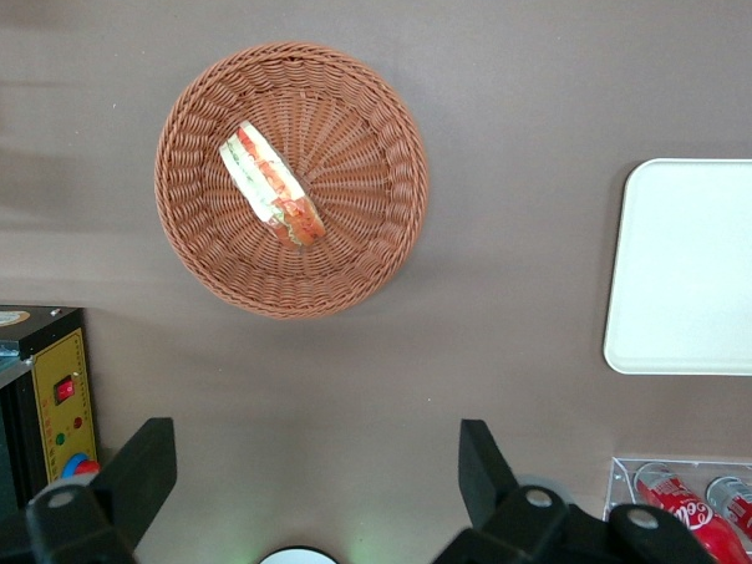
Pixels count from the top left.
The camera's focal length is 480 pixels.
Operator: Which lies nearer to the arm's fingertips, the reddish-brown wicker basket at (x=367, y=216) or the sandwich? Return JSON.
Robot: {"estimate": "sandwich"}
